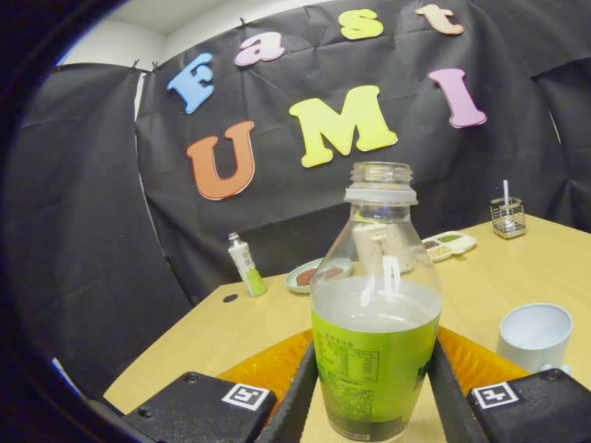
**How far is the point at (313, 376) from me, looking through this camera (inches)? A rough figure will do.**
Somewhere near 4 in.

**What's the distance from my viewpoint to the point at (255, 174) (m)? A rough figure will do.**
About 0.89 m from the camera.

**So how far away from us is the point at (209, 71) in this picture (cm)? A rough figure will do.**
Around 92 cm.

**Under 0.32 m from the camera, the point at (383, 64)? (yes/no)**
No.

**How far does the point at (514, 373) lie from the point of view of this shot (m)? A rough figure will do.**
Estimated at 0.05 m.

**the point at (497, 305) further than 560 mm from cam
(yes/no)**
No.

